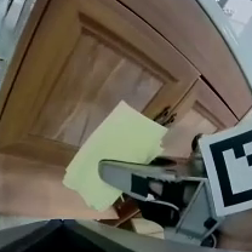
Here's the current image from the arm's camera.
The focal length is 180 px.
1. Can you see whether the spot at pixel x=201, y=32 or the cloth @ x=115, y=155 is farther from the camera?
The spot at pixel x=201, y=32.
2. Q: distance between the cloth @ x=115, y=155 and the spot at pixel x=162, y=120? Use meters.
0.168 m.
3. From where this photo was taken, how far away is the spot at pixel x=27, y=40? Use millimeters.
174 mm.
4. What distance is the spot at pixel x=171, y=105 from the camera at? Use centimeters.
35.3 cm.
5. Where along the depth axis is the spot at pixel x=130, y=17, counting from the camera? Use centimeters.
21.7 cm.
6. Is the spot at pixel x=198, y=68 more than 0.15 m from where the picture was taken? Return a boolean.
True
